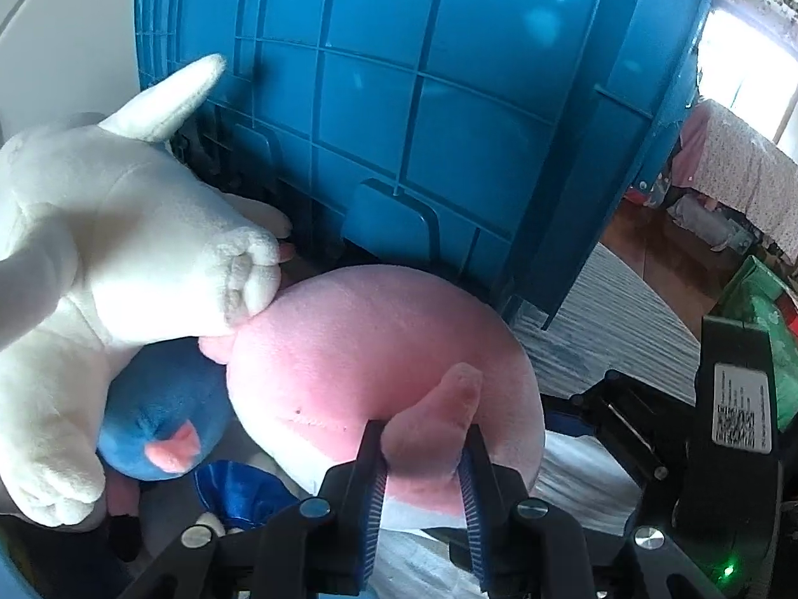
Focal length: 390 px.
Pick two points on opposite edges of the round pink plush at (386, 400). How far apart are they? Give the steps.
Physical span ~ 10.4 cm
Opposite edges: (275, 461), (512, 333)
Apparent span = sqrt((512 - 275)**2 + (461 - 333)**2) = 269 px
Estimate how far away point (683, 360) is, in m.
0.386
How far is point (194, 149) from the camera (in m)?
0.275
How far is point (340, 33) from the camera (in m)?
0.129
